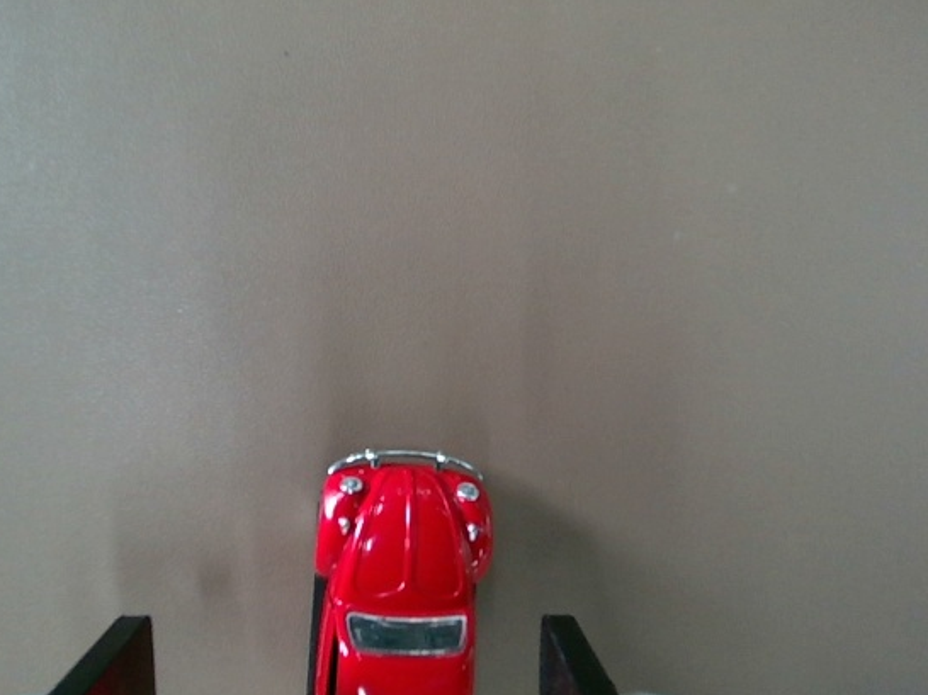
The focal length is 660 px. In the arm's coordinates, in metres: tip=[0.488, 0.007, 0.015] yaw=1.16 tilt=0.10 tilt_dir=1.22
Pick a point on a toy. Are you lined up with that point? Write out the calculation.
Toy: at (405, 534)
Where the gripper would land: (347, 625)
Error right in the picture ≈ 0.016 m
Error up in the picture ≈ 0.021 m
Picture right, in the arm's axes = (cos(yaw), sin(yaw)) = (cos(1.16), sin(1.16)) = (0.399, 0.917)
Picture up, in the arm's axes = (-sin(yaw), cos(yaw)) = (-0.917, 0.399)
Move = error right × picture right + error up × picture up = 0.016 × (0.399, 0.917) + 0.021 × (-0.917, 0.399) = (-0.013, 0.023) m
New position = tip + move = (0.488, 0.007) + (-0.013, 0.023) = (0.475, 0.030) m
Length of the move = √((-0.013)² + 0.023²) = 0.026 m
Lined up (within 0.02 m)? 0.026 ≥ 0.02, so no
